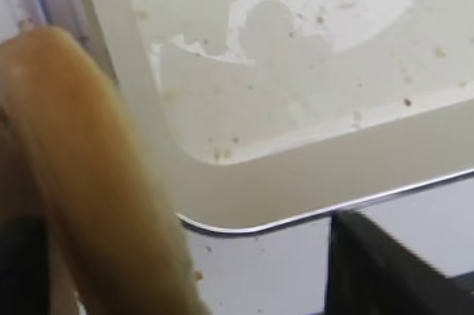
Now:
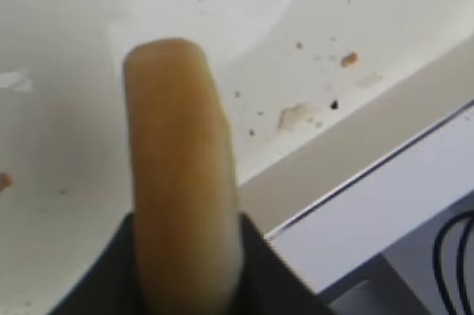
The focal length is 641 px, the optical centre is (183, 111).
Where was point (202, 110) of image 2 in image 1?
moved
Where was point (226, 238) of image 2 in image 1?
moved
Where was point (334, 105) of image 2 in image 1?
out of view
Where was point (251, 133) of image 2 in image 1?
out of view
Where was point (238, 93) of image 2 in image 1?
out of view
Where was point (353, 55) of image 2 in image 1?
out of view
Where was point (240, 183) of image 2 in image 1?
out of view
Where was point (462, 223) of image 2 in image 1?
out of view
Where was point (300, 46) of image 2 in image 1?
out of view
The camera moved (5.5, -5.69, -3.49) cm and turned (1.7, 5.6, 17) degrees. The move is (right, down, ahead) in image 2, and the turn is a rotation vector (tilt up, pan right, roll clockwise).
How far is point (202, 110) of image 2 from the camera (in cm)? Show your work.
In image 1: it moved, so can't triangulate
Depth: about 9.4 cm
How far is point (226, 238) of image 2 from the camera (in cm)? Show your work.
In image 1: it moved, so can't triangulate
Depth: about 9.1 cm
